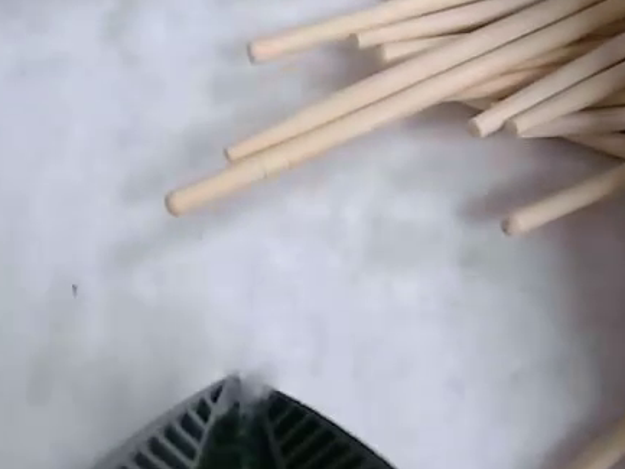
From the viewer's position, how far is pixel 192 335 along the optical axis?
0.521ft

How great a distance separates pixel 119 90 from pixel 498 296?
111 mm

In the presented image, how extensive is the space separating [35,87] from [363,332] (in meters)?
0.105

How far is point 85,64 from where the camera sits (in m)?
0.170

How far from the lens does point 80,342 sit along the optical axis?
0.156 metres

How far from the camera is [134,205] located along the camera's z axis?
163mm

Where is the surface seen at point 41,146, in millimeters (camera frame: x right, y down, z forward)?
(-69, -22, 164)

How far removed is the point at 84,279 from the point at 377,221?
0.075 m

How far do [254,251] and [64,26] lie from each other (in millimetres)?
78

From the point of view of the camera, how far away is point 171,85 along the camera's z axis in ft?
0.559

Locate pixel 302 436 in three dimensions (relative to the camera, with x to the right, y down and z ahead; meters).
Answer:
(-0.002, 0.034, 0.110)

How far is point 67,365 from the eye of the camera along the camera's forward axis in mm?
154

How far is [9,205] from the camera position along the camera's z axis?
0.160 m

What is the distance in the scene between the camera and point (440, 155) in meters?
0.174

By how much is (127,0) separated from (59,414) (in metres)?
0.108

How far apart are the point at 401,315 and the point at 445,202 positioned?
0.104ft

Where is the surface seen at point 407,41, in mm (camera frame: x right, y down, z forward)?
(24, -49, 171)

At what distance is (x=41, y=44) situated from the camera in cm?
16.9
